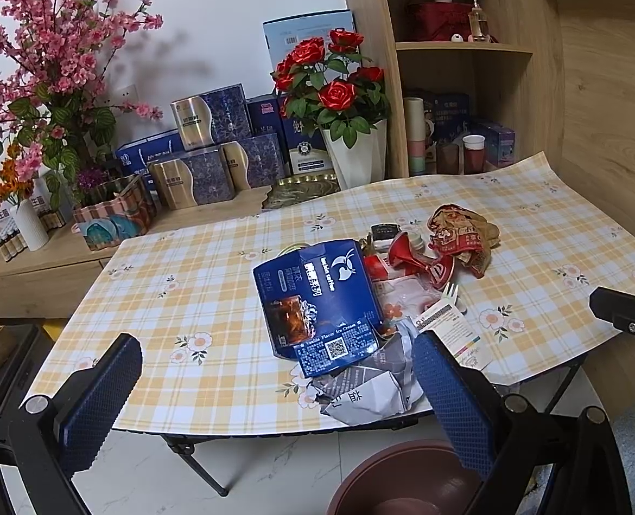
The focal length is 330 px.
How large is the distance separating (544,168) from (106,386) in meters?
1.04

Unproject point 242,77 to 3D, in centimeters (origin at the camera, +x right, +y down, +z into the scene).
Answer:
(-23.3, -58.7, 95.9)

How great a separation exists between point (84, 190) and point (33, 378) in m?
0.68

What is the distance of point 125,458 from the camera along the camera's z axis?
2.417 feet

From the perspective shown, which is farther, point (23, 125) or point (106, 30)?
point (23, 125)

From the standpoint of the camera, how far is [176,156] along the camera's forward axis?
911 mm

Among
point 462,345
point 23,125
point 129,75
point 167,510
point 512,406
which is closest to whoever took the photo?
point 512,406

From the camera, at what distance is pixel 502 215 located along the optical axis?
2.098 ft

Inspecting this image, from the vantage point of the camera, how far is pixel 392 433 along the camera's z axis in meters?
0.78

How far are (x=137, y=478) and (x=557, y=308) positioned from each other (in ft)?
3.44

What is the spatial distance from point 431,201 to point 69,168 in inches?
45.15

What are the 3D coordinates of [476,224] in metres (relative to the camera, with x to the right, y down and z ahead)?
(0.275, -0.052, 0.529)

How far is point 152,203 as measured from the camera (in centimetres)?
97.3

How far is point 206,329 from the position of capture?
49.0 centimetres

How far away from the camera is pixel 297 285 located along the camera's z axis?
44.8 cm

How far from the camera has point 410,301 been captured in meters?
0.47

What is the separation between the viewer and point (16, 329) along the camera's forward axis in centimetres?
81.5

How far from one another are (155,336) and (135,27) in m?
0.84

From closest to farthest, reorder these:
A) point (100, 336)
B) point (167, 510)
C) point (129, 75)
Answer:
1. point (100, 336)
2. point (167, 510)
3. point (129, 75)

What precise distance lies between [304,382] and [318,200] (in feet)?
1.68

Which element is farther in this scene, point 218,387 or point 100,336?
point 100,336

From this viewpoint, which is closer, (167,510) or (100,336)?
(100,336)

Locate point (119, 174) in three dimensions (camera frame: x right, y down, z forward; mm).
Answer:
(-684, -288, 992)
